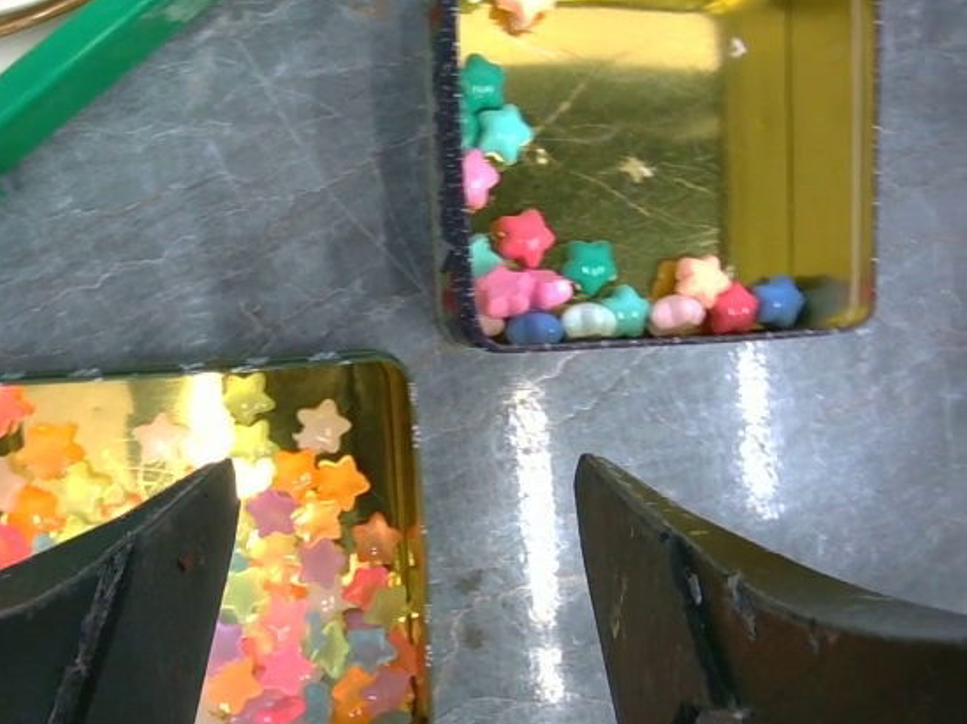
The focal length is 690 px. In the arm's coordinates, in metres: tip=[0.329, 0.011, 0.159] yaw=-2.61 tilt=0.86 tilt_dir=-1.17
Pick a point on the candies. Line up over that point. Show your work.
Candies: pixel (589, 289)
Where the gripper would land: (360, 422)
Error right in the picture ≈ 0.098 m
Error up in the picture ≈ 0.056 m
Picture right, in the arm's axes = (cos(yaw), sin(yaw)) = (cos(-2.61), sin(-2.61)) = (-0.862, -0.507)
Picture up, in the arm's axes = (-sin(yaw), cos(yaw)) = (0.507, -0.862)
Move = error right × picture right + error up × picture up = 0.098 × (-0.862, -0.507) + 0.056 × (0.507, -0.862) = (-0.056, -0.098) m
Goal = tip + move = (0.329, 0.011) + (-0.056, -0.098) = (0.273, -0.087) m
Length of the move = √((-0.056)² + (-0.098)²) = 0.113 m
Lined up to begin with (within 0.02 m)? 0.113 ≥ 0.02, so no
